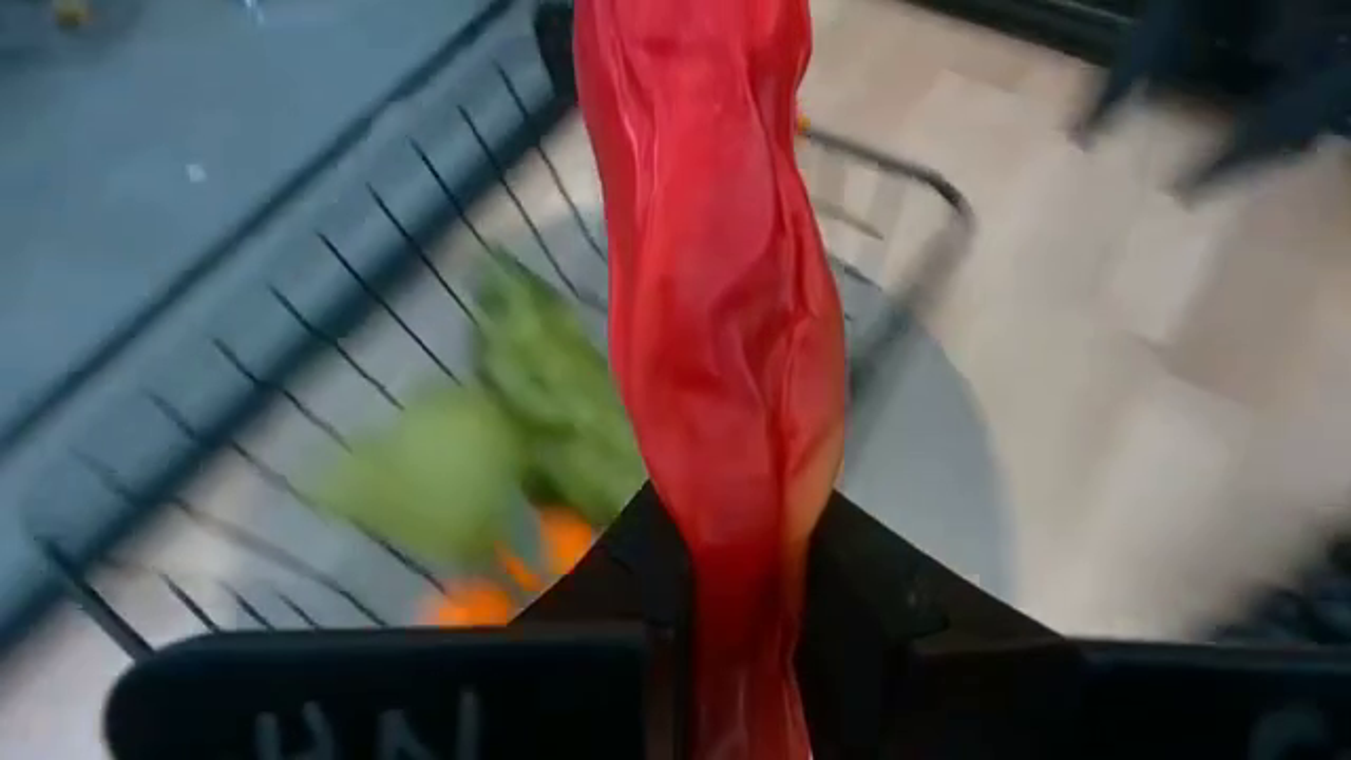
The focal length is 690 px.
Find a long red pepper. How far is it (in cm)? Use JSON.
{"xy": [725, 298], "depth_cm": 8.1}
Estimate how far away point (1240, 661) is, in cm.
3.4
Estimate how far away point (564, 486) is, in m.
0.312
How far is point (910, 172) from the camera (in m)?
0.444
